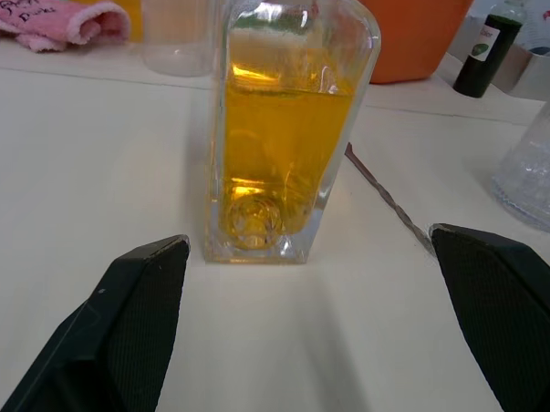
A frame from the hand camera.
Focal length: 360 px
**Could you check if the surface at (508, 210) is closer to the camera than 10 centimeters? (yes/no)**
No.

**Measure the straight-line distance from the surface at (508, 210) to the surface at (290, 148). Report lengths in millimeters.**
198 millimeters or so.

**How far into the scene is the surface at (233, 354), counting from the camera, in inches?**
Its depth is about 5.6 inches.

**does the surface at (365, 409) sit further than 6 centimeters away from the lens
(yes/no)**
Yes.

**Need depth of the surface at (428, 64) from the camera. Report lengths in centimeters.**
About 43.0 centimeters from the camera.

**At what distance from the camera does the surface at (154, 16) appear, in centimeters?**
That's 29.4 centimeters.

